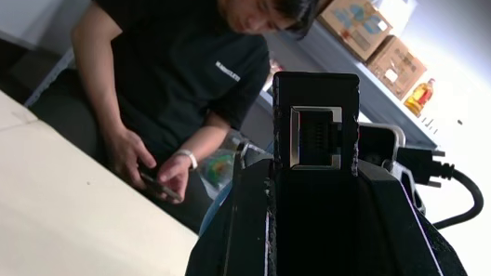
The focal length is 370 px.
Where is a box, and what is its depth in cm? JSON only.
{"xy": [351, 19], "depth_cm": 143.6}
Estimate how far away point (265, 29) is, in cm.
101.6
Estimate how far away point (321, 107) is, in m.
0.09
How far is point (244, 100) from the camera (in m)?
1.17
